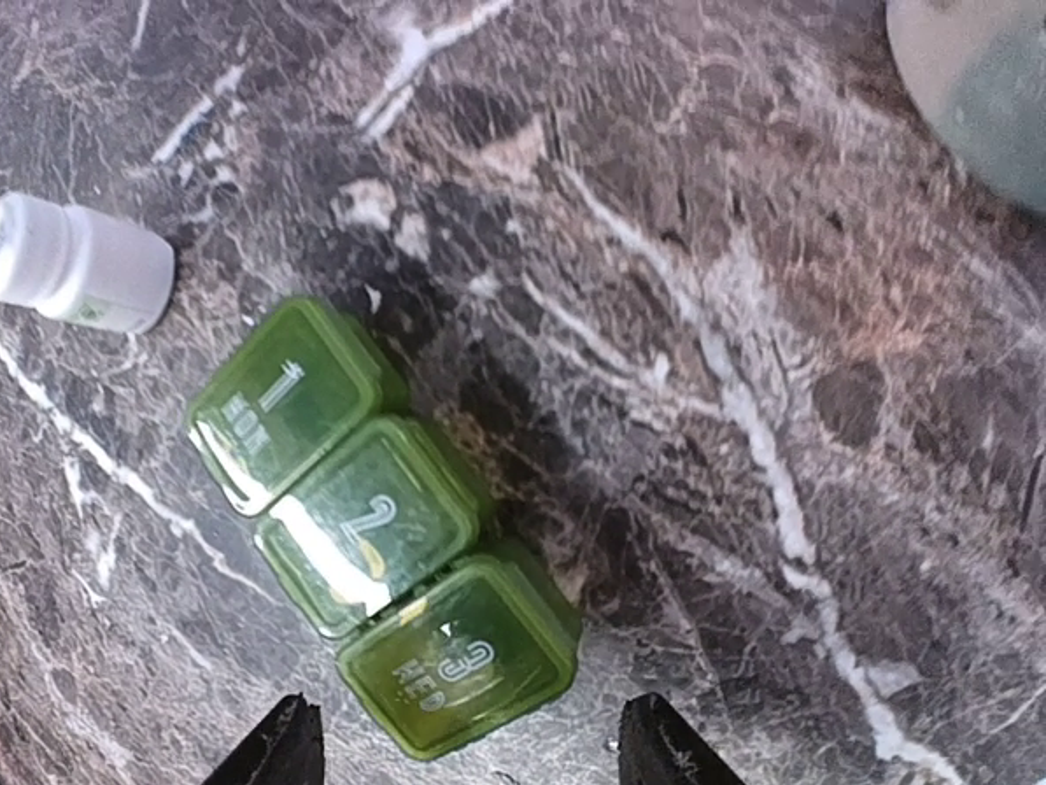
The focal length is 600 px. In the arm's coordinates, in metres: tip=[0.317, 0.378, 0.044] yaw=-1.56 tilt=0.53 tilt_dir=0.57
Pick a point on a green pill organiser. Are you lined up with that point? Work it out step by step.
Green pill organiser: at (459, 631)
Spot straight below the gripper: (477, 716)
Gap right in the picture: about -0.004 m
Gap up in the picture: about 0.017 m
Picture right, in the arm's axes = (cos(yaw), sin(yaw)) = (cos(-1.56), sin(-1.56)) = (0.011, -1.000)
Picture up, in the arm's axes = (-sin(yaw), cos(yaw)) = (1.000, 0.011)
Move = gap right * picture right + gap up * picture up = -0.004 * (0.011, -1.000) + 0.017 * (1.000, 0.011) = (0.017, 0.004) m
Target = tip + move = (0.317, 0.378) + (0.017, 0.004) = (0.334, 0.382) m
Length of the move = sqrt(0.017^2 + 0.004^2) = 0.017 m
Lined up (within 0.02 m)? 0.017 < 0.02, so yes
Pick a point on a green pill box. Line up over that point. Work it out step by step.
Green pill box: at (307, 377)
Spot straight below the gripper: (477, 716)
Gap right in the picture: about -0.032 m
Gap up in the picture: about 0.060 m
Picture right, in the arm's axes = (cos(yaw), sin(yaw)) = (cos(-1.56), sin(-1.56)) = (0.011, -1.000)
Picture up, in the arm's axes = (-sin(yaw), cos(yaw)) = (1.000, 0.011)
Move = gap right * picture right + gap up * picture up = -0.032 * (0.011, -1.000) + 0.060 * (1.000, 0.011) = (0.060, 0.033) m
Target = tip + move = (0.317, 0.378) + (0.060, 0.033) = (0.377, 0.411) m
Length of the move = sqrt(0.060^2 + 0.033^2) = 0.068 m
Lined up before the move (within 0.02 m)? 0.068 >= 0.02, so no
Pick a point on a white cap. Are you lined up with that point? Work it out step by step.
White cap: at (23, 237)
Spot straight below the gripper: (477, 716)
Gap right in the picture: about -0.096 m
Gap up in the picture: about 0.093 m
Picture right, in the arm's axes = (cos(yaw), sin(yaw)) = (cos(-1.56), sin(-1.56)) = (0.011, -1.000)
Picture up, in the arm's axes = (-sin(yaw), cos(yaw)) = (1.000, 0.011)
Move = gap right * picture right + gap up * picture up = -0.096 * (0.011, -1.000) + 0.093 * (1.000, 0.011) = (0.092, 0.097) m
Target = tip + move = (0.317, 0.378) + (0.092, 0.097) = (0.409, 0.475) m
Length of the move = sqrt(0.092^2 + 0.097^2) = 0.134 m
Lined up (within 0.02 m)? 0.134 >= 0.02, so no
